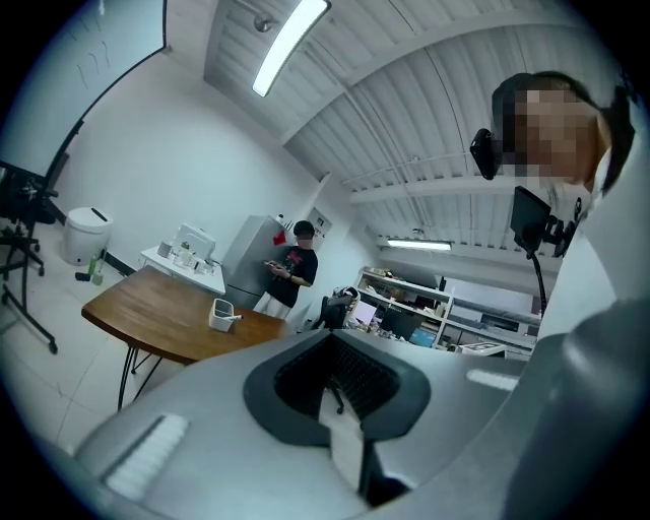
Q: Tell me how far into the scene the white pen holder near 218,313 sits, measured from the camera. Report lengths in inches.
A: 23.2 inches
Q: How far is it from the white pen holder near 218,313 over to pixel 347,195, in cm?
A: 281.9 centimetres
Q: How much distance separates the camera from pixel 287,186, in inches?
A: 88.9 inches
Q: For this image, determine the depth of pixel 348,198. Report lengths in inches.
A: 112.3 inches
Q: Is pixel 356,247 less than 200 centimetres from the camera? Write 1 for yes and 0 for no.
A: 0
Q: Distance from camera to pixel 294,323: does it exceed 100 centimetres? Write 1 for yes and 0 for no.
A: 1
